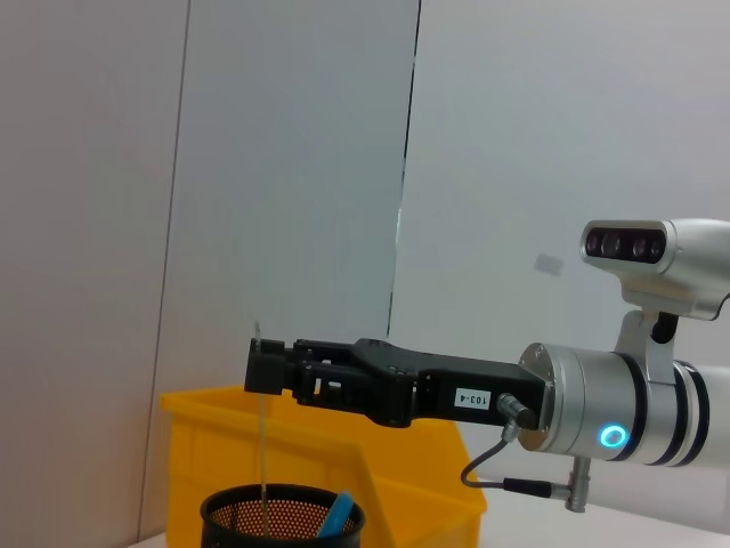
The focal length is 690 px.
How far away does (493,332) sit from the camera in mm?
865

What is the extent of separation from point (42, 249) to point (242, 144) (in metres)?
0.226

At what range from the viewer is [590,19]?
0.831 metres

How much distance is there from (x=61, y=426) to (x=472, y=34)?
2.236 ft

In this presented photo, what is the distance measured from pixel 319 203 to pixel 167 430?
0.983ft

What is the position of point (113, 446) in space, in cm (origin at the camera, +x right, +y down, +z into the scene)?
(-18.7, 13.0, 53.7)

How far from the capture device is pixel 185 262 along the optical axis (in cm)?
58.9

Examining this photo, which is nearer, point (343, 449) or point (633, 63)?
point (343, 449)

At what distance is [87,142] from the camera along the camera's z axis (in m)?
0.497

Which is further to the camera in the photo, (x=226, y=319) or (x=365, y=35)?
(x=365, y=35)

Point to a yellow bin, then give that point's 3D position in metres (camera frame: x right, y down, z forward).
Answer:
(342, 456), at (-0.009, 0.115, 0.448)

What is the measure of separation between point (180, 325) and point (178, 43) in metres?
0.232

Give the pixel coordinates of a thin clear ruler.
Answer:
(262, 444)

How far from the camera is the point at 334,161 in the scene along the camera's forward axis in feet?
2.568

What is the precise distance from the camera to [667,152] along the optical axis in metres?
0.784

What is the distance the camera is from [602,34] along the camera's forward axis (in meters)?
0.823

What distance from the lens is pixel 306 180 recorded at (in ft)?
2.421

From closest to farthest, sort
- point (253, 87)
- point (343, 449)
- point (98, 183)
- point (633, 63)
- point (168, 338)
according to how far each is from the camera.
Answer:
point (343, 449) < point (98, 183) < point (168, 338) < point (253, 87) < point (633, 63)

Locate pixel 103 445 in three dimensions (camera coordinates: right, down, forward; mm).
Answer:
(-191, 127, 528)
